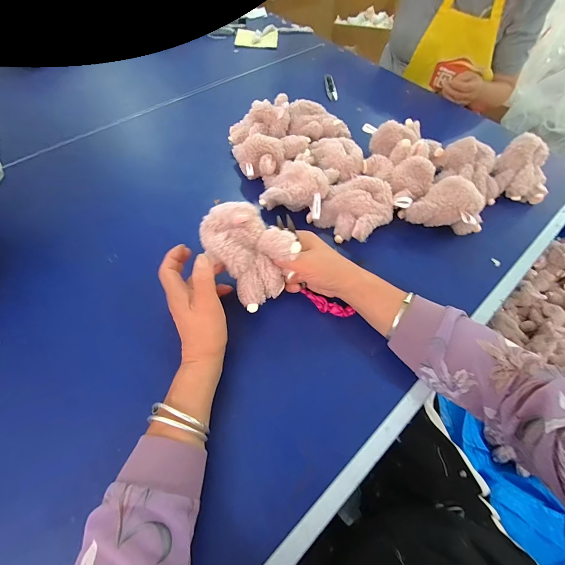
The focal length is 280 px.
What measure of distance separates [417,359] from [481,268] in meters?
0.235

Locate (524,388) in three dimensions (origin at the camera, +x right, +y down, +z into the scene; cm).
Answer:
(24.6, 10.8, 28.1)

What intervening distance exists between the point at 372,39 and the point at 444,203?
135.4 cm

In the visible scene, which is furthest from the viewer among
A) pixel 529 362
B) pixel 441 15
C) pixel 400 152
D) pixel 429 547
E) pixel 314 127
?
pixel 441 15

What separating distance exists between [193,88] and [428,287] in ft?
2.587

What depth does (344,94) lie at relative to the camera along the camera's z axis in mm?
769

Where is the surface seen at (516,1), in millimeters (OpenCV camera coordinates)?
(554, -666, 656)

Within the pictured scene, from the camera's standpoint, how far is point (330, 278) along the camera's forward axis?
34.3 centimetres

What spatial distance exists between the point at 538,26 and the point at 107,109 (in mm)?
1086

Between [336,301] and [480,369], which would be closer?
[480,369]

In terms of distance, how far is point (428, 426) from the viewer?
43.3 cm

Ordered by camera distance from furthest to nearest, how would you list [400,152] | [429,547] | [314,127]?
[314,127]
[400,152]
[429,547]

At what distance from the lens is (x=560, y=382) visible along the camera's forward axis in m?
0.263

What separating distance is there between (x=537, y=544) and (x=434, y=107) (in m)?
0.932

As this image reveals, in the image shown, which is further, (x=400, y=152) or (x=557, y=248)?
(x=557, y=248)

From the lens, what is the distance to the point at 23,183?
20.67 inches

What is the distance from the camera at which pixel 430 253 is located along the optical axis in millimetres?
468

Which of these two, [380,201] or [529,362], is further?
[380,201]

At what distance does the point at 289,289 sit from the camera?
1.260 ft

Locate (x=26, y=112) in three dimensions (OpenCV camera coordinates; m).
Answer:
(-0.575, -0.382, 0.622)

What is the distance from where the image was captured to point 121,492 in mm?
231

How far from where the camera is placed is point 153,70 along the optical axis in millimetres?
758

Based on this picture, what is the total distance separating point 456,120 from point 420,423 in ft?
2.245
